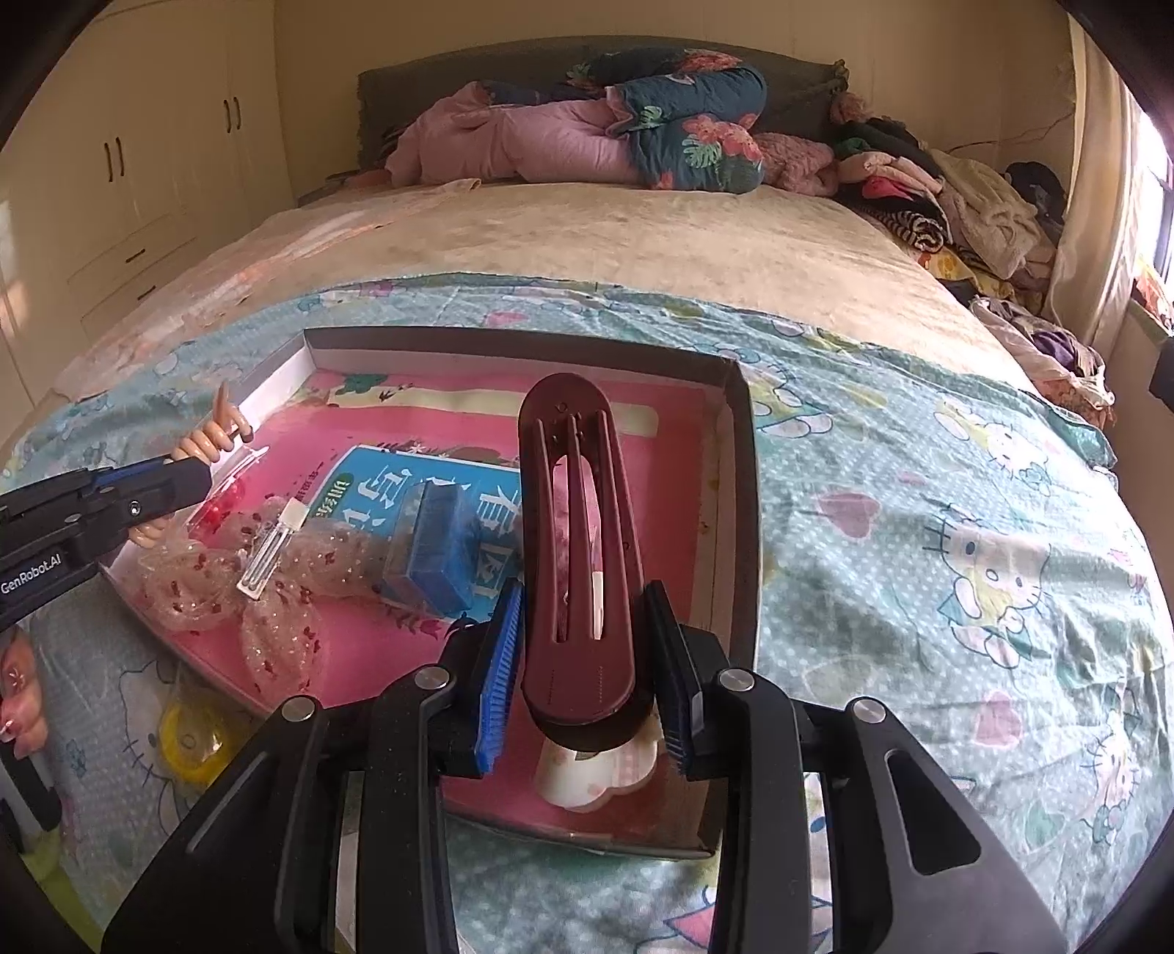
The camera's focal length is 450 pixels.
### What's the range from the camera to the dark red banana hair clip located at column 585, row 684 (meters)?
Around 0.085 meters

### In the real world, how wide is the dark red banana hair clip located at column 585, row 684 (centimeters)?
Around 3.0 centimeters

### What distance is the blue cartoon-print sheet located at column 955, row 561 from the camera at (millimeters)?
Around 168 millimeters

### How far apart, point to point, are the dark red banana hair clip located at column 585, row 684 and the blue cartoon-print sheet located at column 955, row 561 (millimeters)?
Around 206 millimeters

